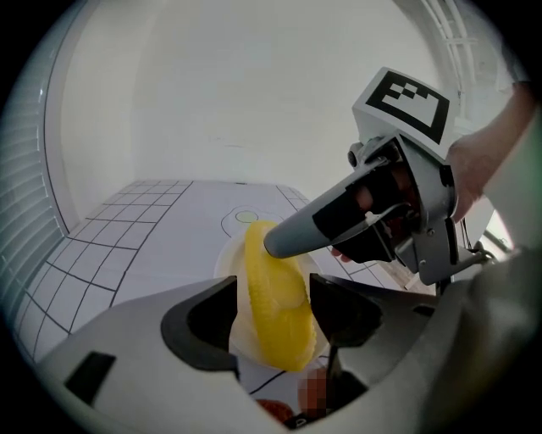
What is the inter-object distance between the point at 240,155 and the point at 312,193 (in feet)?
1.069

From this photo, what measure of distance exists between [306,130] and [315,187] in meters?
0.231

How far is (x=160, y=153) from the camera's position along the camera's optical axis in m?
0.307

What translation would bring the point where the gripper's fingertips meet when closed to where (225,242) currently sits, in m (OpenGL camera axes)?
(-0.078, 0.014, -0.074)

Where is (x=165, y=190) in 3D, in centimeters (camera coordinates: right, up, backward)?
(-29.4, 7.2, -29.1)

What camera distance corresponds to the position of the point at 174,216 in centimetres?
20.8

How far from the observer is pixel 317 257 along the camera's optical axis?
189 millimetres

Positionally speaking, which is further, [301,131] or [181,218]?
[301,131]

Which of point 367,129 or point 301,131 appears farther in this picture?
point 301,131

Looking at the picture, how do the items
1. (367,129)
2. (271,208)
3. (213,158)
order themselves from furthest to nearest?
1. (213,158)
2. (271,208)
3. (367,129)

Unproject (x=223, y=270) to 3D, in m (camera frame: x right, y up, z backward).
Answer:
(-0.053, -0.059, -0.127)

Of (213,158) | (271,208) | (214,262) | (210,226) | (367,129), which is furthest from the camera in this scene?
(213,158)

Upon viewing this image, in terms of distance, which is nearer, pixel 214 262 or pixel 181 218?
pixel 214 262

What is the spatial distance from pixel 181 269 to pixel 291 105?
51.1 centimetres

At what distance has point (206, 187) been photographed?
34.6 centimetres

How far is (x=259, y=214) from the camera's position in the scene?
273 millimetres

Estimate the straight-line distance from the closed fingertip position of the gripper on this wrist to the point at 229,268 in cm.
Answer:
6.0

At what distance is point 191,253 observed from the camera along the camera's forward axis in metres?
0.152

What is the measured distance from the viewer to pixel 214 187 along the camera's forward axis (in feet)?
1.166

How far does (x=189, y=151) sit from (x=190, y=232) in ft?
1.008

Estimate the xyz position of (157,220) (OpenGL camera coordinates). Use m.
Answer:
(-0.207, -0.009, -0.187)

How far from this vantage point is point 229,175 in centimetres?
41.3

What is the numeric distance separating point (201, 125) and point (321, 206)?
433 millimetres

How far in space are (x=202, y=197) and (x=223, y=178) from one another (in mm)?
146

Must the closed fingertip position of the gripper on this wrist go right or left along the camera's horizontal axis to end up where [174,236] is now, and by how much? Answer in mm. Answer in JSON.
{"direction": "left", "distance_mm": 157}

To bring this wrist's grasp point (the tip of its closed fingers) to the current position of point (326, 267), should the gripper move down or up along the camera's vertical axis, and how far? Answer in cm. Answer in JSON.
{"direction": "down", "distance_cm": 2.2}

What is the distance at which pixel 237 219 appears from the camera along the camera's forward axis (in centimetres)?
24.2
